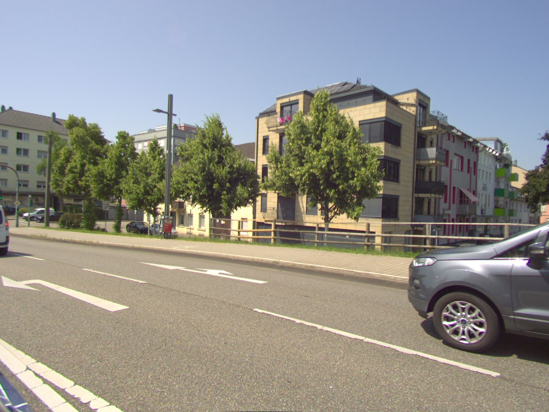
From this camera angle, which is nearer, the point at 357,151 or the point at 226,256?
the point at 226,256

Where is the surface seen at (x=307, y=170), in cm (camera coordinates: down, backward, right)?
(-138, -1364, 132)

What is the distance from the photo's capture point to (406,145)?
27.2m

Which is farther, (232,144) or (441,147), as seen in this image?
(441,147)

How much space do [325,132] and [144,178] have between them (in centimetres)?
1546

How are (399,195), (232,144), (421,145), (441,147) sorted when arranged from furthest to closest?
(441,147) > (421,145) > (399,195) > (232,144)

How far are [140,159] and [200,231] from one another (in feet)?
48.6

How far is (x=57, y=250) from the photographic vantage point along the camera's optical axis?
14.0 meters

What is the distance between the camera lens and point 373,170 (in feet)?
46.2

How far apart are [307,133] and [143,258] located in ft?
27.1

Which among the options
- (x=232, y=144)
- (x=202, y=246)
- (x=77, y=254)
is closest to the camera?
(x=77, y=254)

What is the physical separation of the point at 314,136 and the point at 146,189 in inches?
565

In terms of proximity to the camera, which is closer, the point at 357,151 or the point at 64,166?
the point at 357,151

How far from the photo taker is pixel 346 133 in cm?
1554

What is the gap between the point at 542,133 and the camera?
35156mm

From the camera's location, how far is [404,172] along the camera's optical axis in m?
27.0

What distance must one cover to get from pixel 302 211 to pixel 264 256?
1834cm

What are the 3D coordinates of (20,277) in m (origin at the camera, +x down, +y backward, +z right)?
(1.59, -7.66, -5.80)

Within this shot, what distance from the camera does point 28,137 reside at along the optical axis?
62784 mm

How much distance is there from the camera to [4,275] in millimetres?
7939

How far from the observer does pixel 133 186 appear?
2455 cm

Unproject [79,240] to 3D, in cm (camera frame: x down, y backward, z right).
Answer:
(185, -1868, -1079)

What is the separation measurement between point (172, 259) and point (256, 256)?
3.06 m
